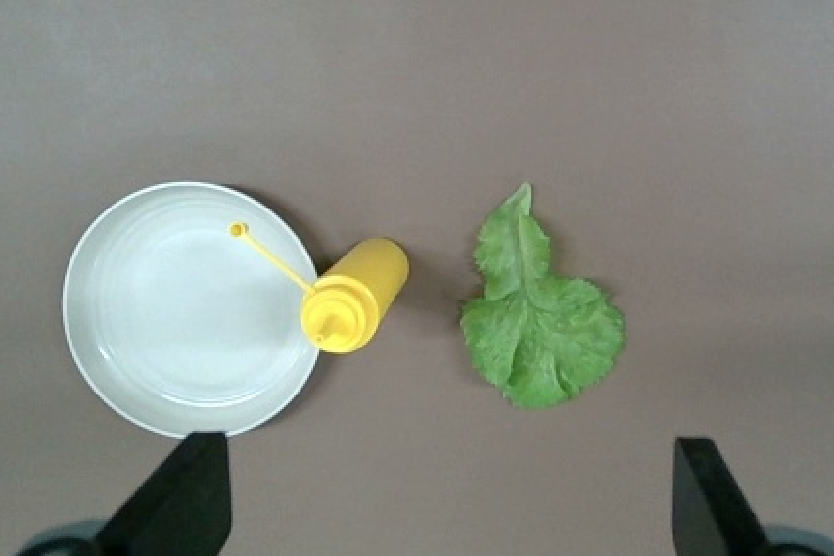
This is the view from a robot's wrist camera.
forward reach from fingertips to the green lettuce leaf: 40.3 centimeters.
the yellow squeeze bottle L/R of the jaws: Left.
lateral correction for the green lettuce leaf: Right.
